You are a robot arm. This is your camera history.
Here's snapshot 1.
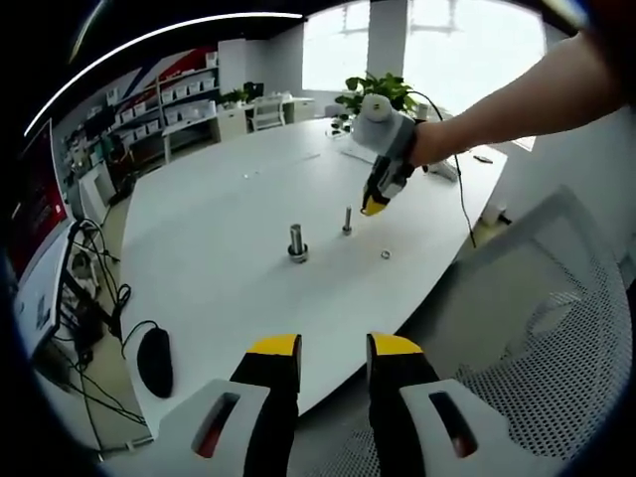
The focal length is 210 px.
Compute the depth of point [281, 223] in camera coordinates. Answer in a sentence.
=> That's 0.44 m.
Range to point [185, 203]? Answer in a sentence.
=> I'd estimate 0.50 m.
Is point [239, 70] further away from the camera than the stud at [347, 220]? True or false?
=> true
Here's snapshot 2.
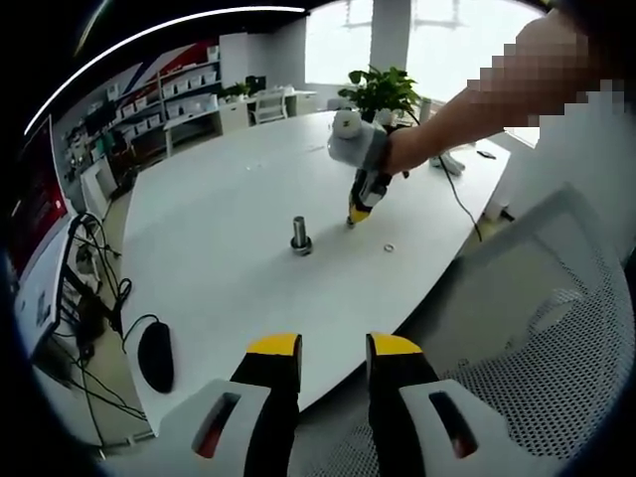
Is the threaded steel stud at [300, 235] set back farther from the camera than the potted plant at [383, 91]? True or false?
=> false
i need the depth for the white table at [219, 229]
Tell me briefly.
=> Looks like 0.40 m.
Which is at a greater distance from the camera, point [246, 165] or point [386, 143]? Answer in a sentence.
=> Point [246, 165], it's more distant.
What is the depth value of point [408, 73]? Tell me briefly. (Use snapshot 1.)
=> 1.79 m or so.
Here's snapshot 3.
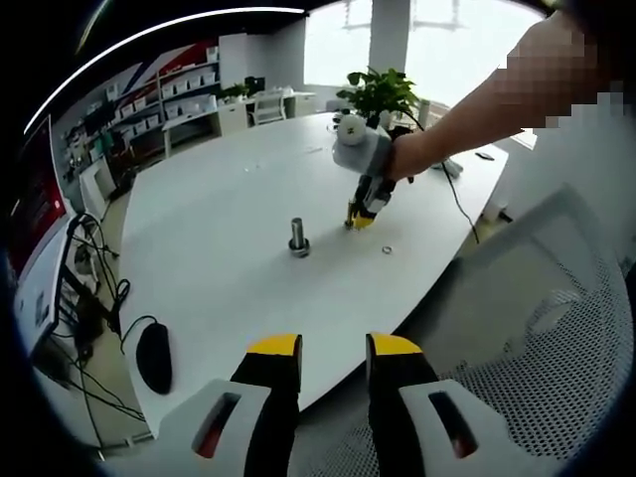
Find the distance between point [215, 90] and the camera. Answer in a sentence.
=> It's 3.61 m away.
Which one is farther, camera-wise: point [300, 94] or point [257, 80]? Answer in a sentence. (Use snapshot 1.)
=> Point [257, 80] is deeper.
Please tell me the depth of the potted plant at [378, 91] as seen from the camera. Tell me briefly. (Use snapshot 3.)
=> 0.80 m.
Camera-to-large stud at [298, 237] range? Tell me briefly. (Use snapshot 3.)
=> Estimated at 0.34 m.
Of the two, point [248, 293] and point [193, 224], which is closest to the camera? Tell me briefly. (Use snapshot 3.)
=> point [248, 293]
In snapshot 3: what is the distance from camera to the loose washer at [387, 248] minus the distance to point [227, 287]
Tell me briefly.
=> Roughly 0.07 m.
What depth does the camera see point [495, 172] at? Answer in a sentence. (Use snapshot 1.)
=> The depth is 0.80 m.
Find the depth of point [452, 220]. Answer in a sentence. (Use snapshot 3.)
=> It's 0.45 m away.
